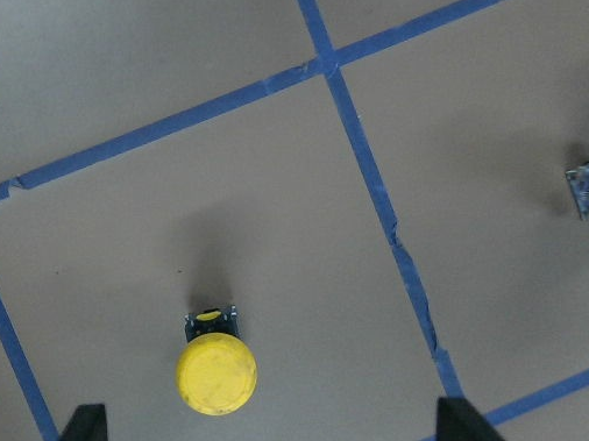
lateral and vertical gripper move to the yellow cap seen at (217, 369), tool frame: left by 0.7 in, then down by 0.9 in
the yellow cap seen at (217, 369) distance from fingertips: 3.8 in
